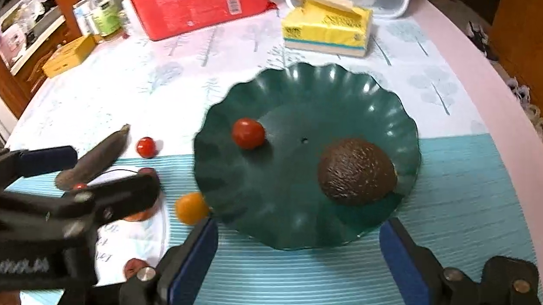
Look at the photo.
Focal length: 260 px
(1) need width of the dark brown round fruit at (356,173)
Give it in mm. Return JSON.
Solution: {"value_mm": 63}
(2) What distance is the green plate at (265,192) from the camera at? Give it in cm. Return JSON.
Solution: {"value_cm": 25.4}
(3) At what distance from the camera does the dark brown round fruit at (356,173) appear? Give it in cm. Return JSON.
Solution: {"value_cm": 20.2}
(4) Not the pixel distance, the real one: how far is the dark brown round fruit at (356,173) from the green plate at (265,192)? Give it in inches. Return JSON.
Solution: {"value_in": 3.8}
